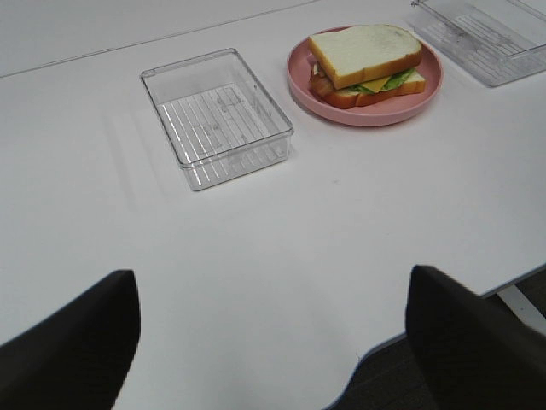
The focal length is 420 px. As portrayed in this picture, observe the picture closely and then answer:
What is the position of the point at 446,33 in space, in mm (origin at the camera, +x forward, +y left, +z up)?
(626, -258, 225)

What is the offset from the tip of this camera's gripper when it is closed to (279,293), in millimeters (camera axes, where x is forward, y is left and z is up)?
(270, -8, -67)

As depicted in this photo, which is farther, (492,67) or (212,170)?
(492,67)

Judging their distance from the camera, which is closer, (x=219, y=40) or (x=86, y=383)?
(x=86, y=383)

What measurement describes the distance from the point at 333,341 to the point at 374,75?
1.105 ft

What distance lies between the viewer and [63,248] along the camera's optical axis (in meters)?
0.431

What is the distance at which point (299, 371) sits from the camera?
34.6 cm

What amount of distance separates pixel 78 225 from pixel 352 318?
11.66 inches

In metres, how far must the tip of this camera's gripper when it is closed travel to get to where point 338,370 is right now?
0.260

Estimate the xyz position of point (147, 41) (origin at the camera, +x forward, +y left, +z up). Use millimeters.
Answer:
(690, 202, 236)

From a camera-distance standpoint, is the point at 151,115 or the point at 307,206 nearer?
the point at 307,206

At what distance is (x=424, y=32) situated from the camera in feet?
2.197

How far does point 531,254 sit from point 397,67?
0.894 feet

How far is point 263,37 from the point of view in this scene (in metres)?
0.690

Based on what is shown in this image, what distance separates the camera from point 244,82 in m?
0.572

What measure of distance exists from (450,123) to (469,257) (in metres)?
0.200

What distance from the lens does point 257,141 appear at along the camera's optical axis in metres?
0.458

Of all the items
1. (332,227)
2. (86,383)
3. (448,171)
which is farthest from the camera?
(448,171)

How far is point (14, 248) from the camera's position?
1.421 ft

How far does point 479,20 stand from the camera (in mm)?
697

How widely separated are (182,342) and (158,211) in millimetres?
150

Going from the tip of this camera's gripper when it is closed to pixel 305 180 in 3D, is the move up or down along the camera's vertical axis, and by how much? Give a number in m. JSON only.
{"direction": "up", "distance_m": 0.038}

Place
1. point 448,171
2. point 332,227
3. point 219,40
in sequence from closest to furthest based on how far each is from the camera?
1. point 332,227
2. point 448,171
3. point 219,40

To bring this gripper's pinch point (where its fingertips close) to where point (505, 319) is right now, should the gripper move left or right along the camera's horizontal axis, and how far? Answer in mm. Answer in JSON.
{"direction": "right", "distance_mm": 49}

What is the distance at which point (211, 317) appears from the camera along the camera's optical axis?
1.240 ft

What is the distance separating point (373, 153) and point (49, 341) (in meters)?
0.464

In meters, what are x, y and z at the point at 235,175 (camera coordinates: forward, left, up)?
(0.484, 0.041, 0.013)
